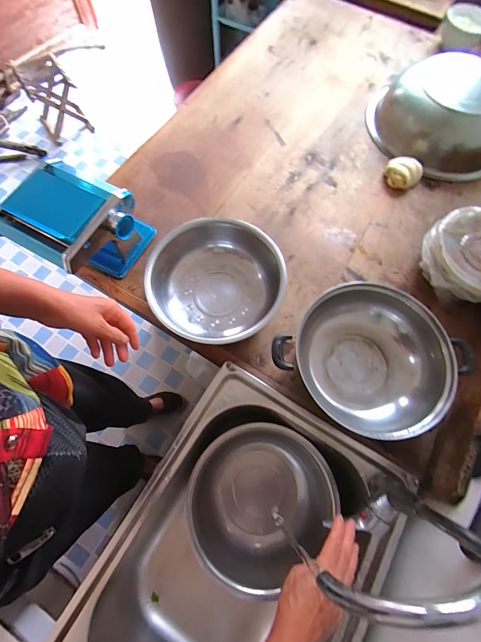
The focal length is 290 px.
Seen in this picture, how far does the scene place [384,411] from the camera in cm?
48.1

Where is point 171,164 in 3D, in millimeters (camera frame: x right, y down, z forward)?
(-167, -378, 706)

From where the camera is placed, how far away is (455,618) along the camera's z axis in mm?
197

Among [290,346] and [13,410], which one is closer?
[13,410]

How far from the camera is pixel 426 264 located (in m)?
0.574

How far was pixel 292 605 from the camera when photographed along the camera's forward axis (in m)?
0.327

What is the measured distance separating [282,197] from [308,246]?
0.141m

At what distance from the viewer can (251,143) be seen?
29.30 inches

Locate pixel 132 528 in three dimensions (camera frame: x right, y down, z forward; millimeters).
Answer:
(-171, 327, 462)

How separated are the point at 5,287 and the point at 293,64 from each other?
1.012 m

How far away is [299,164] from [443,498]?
0.728m

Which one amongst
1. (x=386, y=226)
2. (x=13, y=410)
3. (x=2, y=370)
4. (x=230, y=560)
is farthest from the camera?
(x=386, y=226)

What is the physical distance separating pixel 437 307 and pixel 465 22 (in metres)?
0.928

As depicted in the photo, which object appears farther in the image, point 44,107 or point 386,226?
point 44,107

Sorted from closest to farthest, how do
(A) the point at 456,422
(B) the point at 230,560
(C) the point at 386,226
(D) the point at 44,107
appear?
(A) the point at 456,422 < (B) the point at 230,560 < (C) the point at 386,226 < (D) the point at 44,107

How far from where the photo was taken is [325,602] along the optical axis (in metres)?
0.335

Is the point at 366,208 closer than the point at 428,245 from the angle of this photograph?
No

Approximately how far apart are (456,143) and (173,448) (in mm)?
936

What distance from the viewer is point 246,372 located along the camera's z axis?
0.540 meters

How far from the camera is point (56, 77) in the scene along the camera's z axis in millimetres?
1464

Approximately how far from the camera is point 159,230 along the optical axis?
0.651 meters

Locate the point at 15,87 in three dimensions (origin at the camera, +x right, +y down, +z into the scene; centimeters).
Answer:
(-127.3, -132.1, 165.4)

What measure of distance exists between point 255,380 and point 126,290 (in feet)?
1.023
